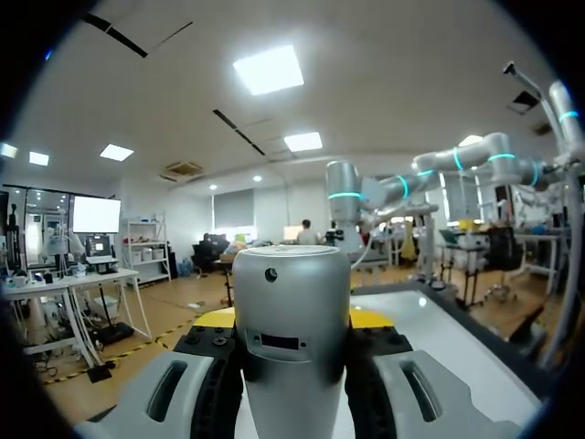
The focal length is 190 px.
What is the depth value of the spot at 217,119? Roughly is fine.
Roughly 2.2 m.
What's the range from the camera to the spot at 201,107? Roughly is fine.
Around 1.9 m.
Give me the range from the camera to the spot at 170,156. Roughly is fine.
That's 3.0 m.
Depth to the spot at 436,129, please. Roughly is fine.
It's roughly 2.5 m from the lens.
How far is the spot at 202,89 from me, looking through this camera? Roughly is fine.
It's about 1.6 m away.
